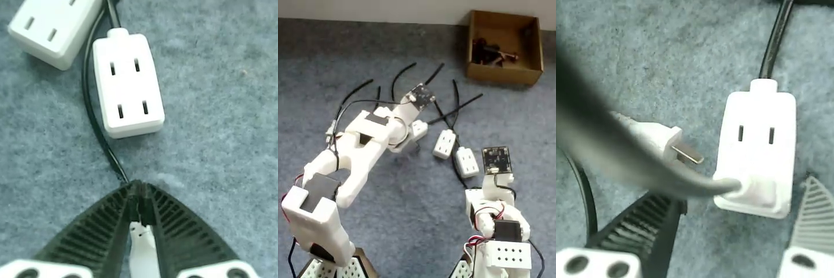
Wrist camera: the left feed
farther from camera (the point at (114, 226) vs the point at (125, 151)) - the point at (125, 151)
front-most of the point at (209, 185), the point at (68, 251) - the point at (68, 251)
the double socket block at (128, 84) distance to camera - 12.8 centimetres
